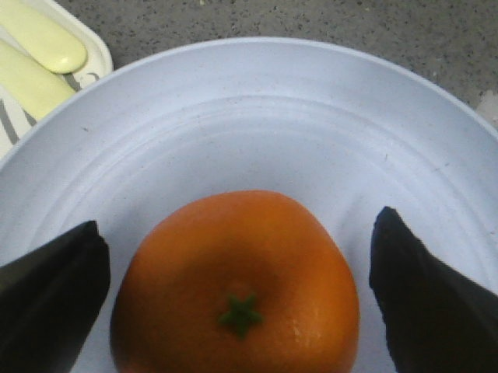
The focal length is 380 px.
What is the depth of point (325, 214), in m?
0.165
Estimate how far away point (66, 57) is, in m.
0.200
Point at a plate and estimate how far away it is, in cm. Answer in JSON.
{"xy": [325, 124], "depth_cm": 17.7}
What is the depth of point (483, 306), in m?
0.068
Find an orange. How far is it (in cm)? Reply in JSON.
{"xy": [239, 285], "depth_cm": 9.6}
